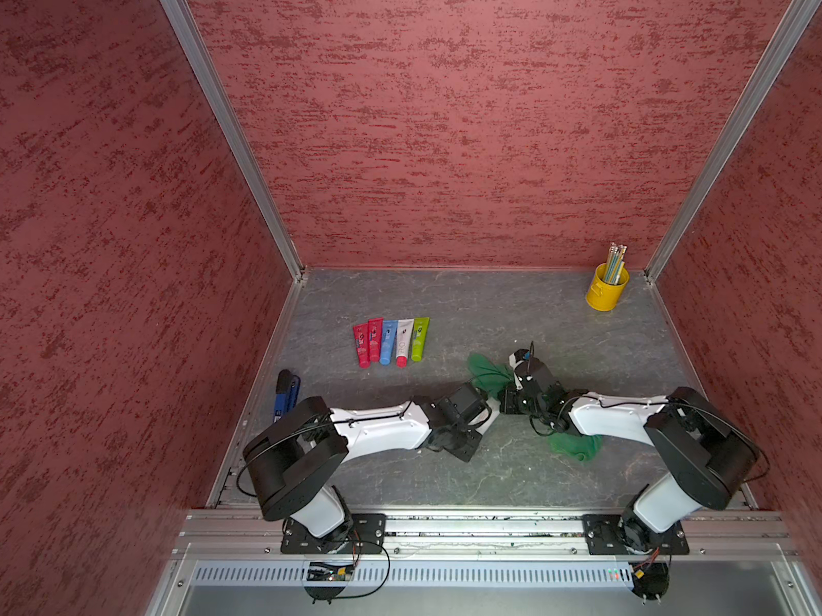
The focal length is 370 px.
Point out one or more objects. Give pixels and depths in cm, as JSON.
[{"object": "blue stapler", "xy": [287, 386], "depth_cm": 93.3}, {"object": "yellow cup", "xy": [602, 295], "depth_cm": 107.1}, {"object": "green tube", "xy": [421, 325], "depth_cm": 107.8}, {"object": "blue tube", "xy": [389, 331], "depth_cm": 106.1}, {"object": "red pink tube", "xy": [374, 325], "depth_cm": 107.5}, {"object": "dark red tube", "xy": [361, 338], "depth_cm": 104.7}]
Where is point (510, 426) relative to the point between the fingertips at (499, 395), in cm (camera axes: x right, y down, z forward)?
2.4, 6.9, -3.4
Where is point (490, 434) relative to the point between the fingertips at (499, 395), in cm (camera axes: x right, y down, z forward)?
-2.4, 8.4, -4.5
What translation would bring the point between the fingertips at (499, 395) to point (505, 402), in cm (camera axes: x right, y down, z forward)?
0.3, -1.0, -10.9
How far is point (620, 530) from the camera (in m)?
0.748
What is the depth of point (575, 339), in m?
1.070
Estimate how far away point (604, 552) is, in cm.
73.5
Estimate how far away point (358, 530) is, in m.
0.753
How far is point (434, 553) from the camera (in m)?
0.742
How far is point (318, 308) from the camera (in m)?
1.130
